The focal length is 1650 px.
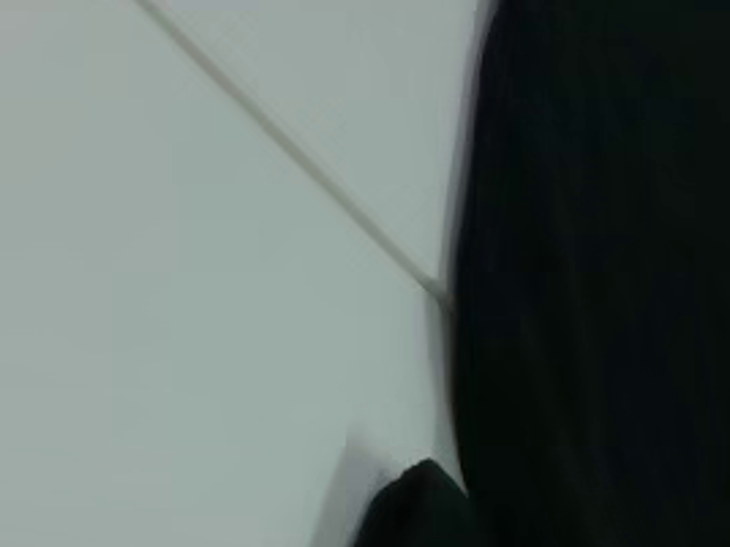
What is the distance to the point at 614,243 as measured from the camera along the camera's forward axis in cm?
39.9

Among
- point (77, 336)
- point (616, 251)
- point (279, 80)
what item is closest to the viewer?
point (77, 336)

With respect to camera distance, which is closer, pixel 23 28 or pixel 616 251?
pixel 23 28

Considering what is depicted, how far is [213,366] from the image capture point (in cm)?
26.7

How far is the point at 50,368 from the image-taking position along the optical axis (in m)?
0.24

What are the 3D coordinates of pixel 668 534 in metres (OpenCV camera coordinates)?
(0.062, 0.054, 0.349)

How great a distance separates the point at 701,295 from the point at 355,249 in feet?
0.44

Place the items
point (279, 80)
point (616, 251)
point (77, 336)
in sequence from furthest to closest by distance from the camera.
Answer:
point (616, 251) > point (279, 80) > point (77, 336)

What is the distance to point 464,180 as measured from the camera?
0.37 metres

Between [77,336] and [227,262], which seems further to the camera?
[227,262]

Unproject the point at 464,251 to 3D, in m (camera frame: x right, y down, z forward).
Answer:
(0.020, -0.004, 0.351)

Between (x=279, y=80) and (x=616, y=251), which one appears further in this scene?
(x=616, y=251)

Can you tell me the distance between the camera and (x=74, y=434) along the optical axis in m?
0.23

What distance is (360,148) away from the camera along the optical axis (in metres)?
0.34

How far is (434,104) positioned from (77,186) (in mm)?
132

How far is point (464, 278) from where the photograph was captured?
0.34 meters

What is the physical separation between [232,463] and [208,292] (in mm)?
33

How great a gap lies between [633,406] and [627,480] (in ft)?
0.08

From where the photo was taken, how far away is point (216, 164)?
0.979ft

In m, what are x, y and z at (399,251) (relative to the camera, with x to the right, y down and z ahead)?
(0.007, -0.004, 0.333)

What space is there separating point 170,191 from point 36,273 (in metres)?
0.04

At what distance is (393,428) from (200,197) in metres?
0.05

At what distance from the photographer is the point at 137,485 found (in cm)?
23.7
